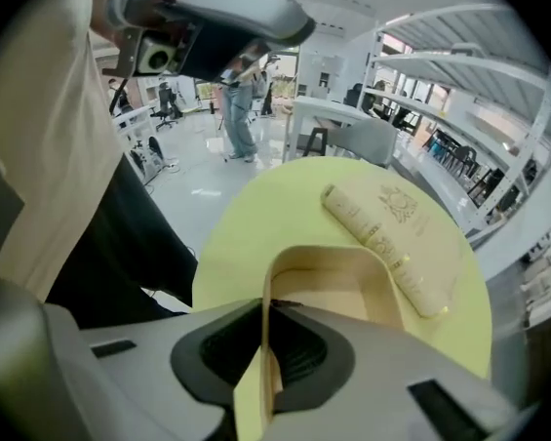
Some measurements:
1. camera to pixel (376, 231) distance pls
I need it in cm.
15.8 centimetres.
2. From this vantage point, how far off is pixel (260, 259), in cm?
16.4 centimetres.
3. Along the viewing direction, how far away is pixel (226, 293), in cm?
13.5 centimetres.
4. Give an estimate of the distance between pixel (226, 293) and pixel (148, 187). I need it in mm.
2124 millimetres.
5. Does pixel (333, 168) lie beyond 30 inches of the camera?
No.
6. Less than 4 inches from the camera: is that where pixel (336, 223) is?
No.
